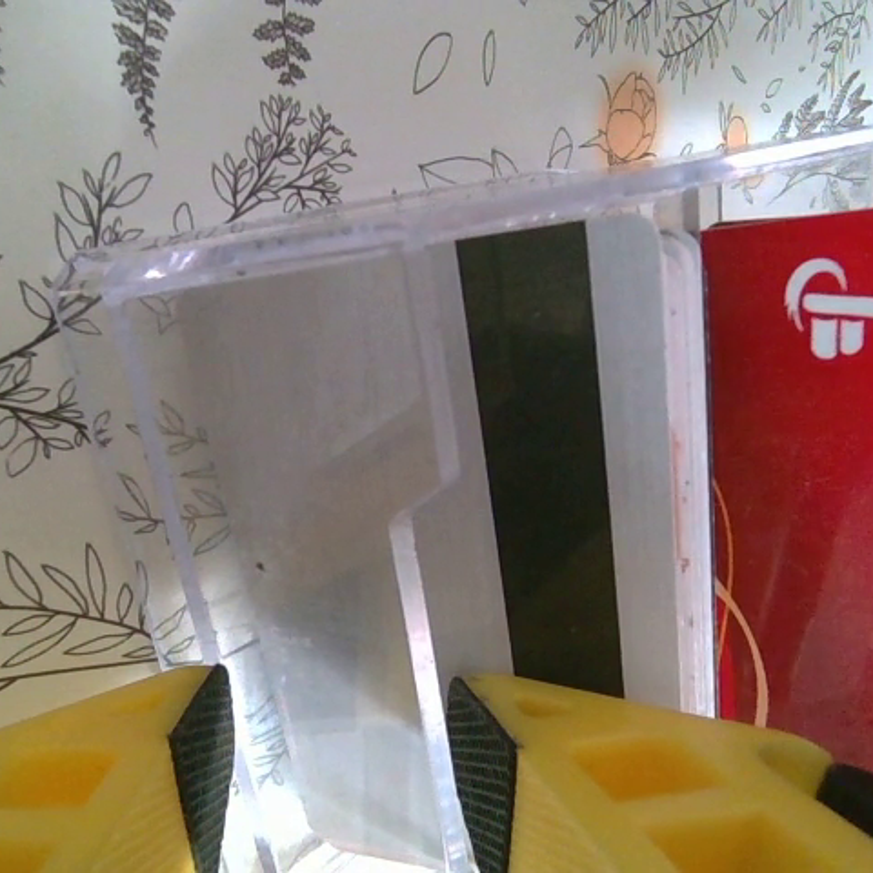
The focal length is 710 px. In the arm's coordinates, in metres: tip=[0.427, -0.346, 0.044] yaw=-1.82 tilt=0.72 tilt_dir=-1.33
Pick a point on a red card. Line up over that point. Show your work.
Red card: at (824, 528)
Going straight down, the gripper lands at: (349, 683)
Gap right in the image ≈ 0.038 m
Gap up in the image ≈ 0.023 m
Image right, in the arm's axes = (cos(yaw), sin(yaw)) = (cos(-1.82), sin(-1.82)) = (-0.247, -0.969)
Image up, in the arm's axes = (-sin(yaw), cos(yaw)) = (0.969, -0.247)
Move = gap right · image right + gap up · image up = 0.038 · (-0.247, -0.969) + 0.023 · (0.969, -0.247) = (0.013, -0.043) m
New position = tip + move = (0.427, -0.346) + (0.013, -0.043) = (0.440, -0.389) m
Length of the move = √(0.013² + (-0.043)²) = 0.045 m
Lined up before the move (within 0.02 m)? 0.045 ≥ 0.02, so no
